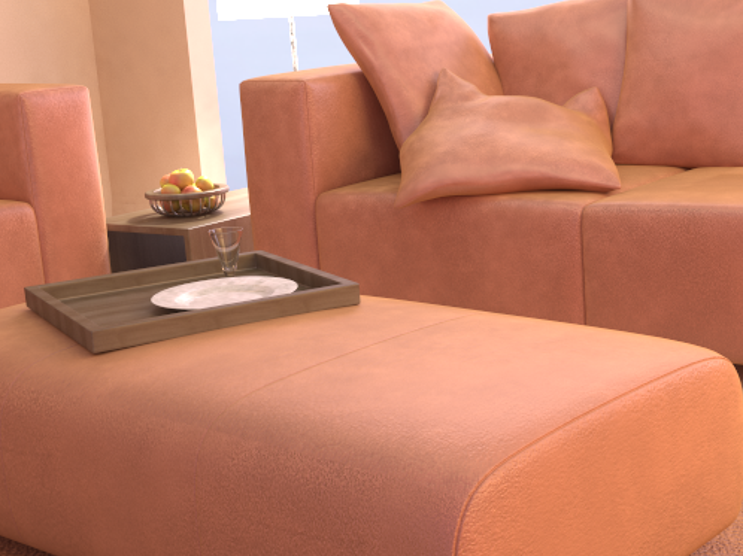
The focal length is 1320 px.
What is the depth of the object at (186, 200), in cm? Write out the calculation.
Edges: (144, 196), (228, 192)
True size ≈ 23.9 cm
Size in pixels = √((228 − 144)² + (196 − 192)²) = 84 px
Depth = focal length × true size / size in pixels = 1320 × 23.9 / 84 = 375.6 cm
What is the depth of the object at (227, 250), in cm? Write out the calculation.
Edges: (227, 225), (227, 276)
True size ≈ 9.2 cm
Size in pixels = 276 − 225 = 51 px
Depth = focal length × true size / size in pixels = 1320 × 9.2 / 51 = 238.1 cm
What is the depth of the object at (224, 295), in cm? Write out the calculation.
Edges: (152, 304), (293, 280)
True size ≈ 23.9 cm
Size in pixels = √((293 − 152)² + (304 − 280)²) = 143 px
Depth = focal length × true size / size in pixels = 1320 × 23.9 / 143 = 220.6 cm
